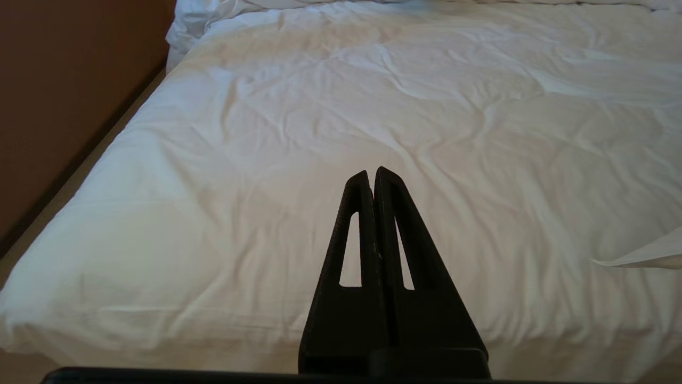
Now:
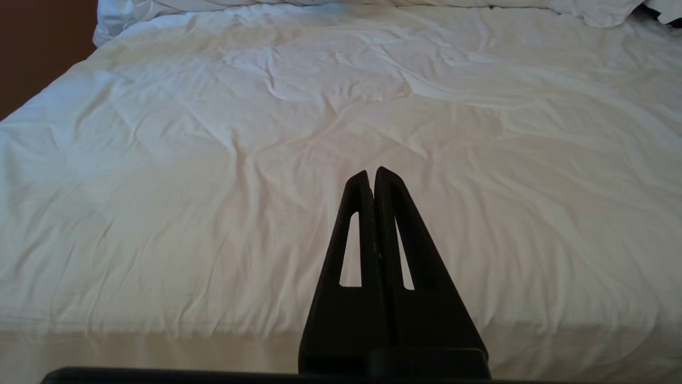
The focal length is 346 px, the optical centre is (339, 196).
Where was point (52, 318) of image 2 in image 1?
[285, 326]
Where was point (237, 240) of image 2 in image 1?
[461, 242]
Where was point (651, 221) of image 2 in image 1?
out of view
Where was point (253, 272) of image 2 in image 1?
[492, 275]
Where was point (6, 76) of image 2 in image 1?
[67, 76]
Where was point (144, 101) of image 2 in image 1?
[277, 99]
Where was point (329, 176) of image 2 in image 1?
[520, 176]
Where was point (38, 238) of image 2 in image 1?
[244, 242]
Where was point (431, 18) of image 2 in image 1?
[525, 15]
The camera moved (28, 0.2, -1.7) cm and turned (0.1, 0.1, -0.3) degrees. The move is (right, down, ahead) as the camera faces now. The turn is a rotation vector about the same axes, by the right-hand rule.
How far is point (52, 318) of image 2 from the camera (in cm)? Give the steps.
Same point in image 1: (285, 326)
Lens distortion: small
Without the rotation = (285, 326) rotated by (-0.1, -0.1, 0.3) degrees = (284, 326)
Shift in x = 284 - 52 = 232 px
Pixels from centre = 284 - 339 = -55 px
Depth = (focal length · move right - pixels from centre · move ahead) / shift = (346 · 28 - (-55) · (-1.7)) / 232 = (9688 - 93.5) / 232 = 9594.5 / 232 = 41.4 cm
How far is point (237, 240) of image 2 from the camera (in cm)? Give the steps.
Same point in image 1: (461, 242)
Lens distortion: small
Without the rotation = (461, 242) rotated by (-0.1, -0.1, 0.3) degrees = (460, 243)
Shift in x = 460 - 237 = 223 px
Pixels from centre = 460 - 339 = 121 px
Depth = (focal length · move right - pixels from centre · move ahead) / shift = (346 · 28 - 121 · (-1.7)) / 223 = (9688 - (-205.7)) / 223 = 9893.7 / 223 = 44.4 cm
